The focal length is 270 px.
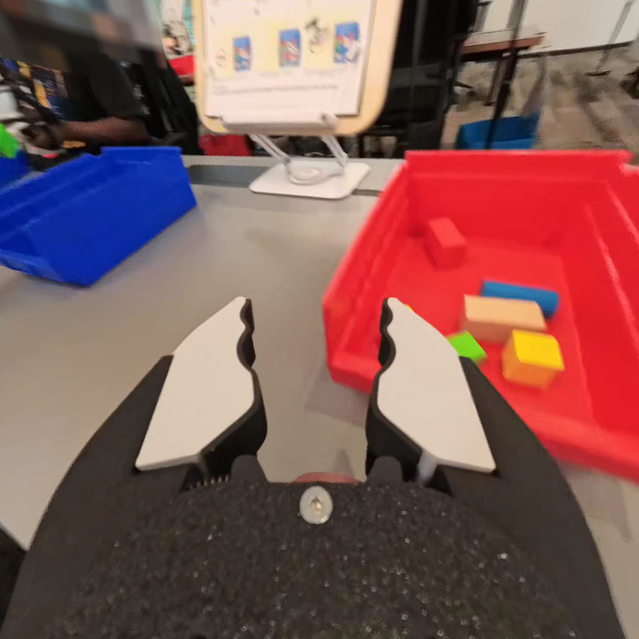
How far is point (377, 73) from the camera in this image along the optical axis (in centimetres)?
36.2

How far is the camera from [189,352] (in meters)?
0.09

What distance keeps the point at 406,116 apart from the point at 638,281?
170.6 centimetres

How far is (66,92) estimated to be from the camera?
41.00 inches

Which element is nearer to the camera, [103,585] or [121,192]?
[103,585]

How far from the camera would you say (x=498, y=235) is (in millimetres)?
354

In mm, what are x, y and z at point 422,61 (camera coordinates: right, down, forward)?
(496, -1248, 1295)

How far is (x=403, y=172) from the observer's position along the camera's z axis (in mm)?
323

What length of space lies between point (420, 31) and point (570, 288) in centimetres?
150.7

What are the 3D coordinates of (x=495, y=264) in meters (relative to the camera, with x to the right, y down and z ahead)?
(0.217, -0.068, 0.330)

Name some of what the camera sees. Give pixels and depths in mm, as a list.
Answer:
- red bin [345, 345]: 225 mm

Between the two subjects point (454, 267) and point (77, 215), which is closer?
point (454, 267)

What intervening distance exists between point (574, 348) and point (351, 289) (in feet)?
0.70

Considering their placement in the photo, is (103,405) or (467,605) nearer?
(467,605)

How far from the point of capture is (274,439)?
0.23m

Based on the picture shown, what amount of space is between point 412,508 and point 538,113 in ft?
7.70

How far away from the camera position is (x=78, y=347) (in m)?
0.33

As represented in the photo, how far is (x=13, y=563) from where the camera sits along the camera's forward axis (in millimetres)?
250
